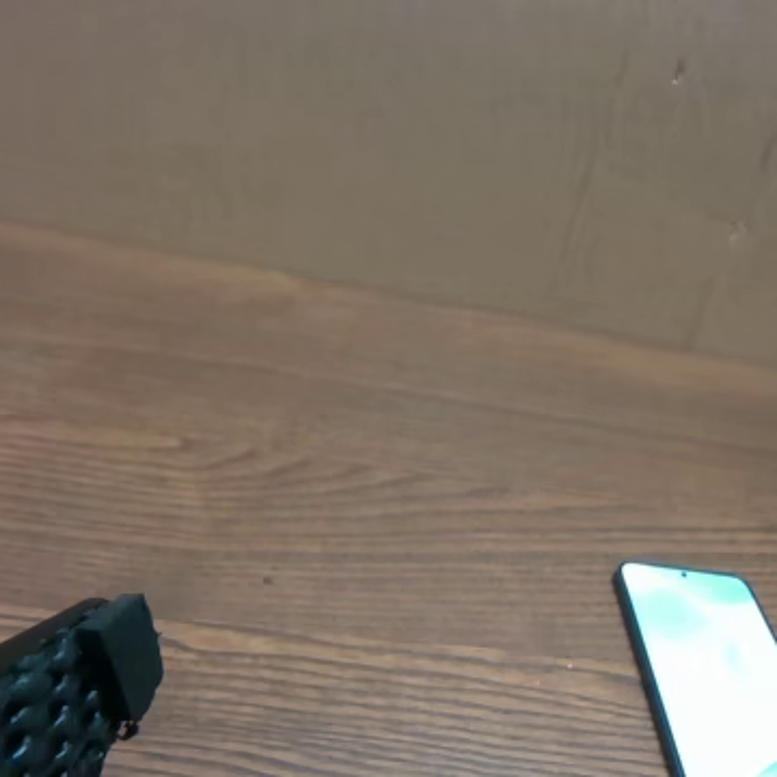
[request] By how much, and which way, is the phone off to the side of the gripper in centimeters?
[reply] right: 11.3
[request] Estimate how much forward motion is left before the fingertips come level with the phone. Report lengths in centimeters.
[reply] 14.0
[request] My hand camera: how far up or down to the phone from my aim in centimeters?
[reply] down: 18.4
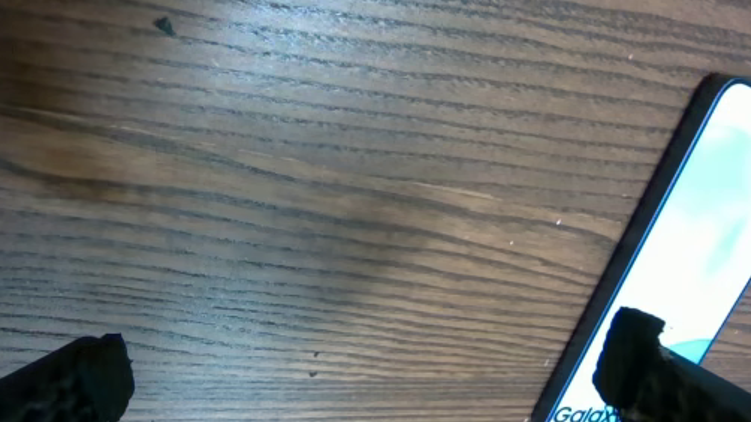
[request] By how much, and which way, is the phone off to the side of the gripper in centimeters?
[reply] right: 14.6
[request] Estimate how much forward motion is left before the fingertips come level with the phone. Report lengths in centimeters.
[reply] 9.4
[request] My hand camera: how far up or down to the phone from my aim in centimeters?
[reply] up: 0.7
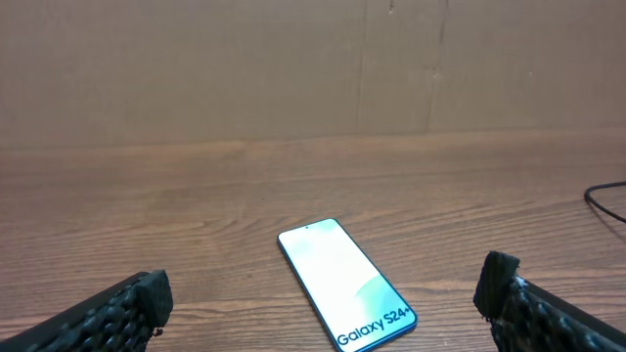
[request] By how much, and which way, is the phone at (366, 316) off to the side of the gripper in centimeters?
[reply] right: 4.5
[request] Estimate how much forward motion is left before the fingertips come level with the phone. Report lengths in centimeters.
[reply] 11.8
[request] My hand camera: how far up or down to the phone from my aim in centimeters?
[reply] down: 15.1
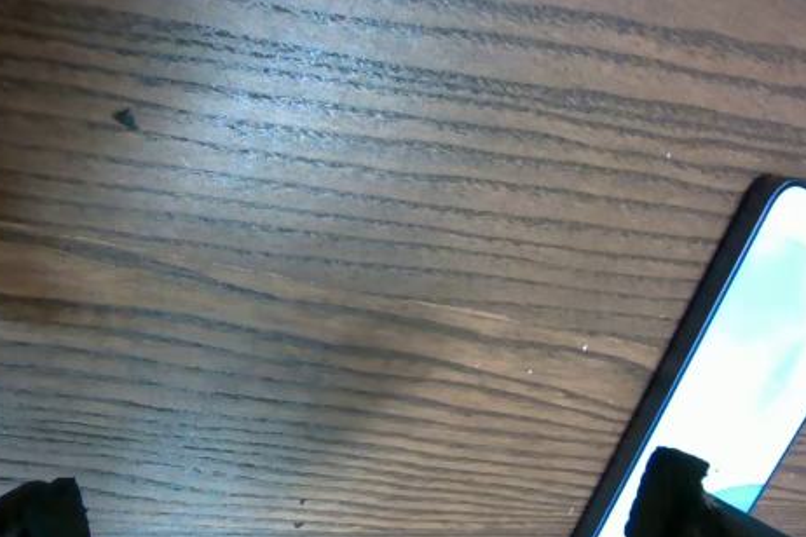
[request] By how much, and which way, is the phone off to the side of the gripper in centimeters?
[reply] right: 14.5
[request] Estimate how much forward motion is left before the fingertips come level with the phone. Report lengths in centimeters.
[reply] 9.4
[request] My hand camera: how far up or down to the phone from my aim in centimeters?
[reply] up: 0.7
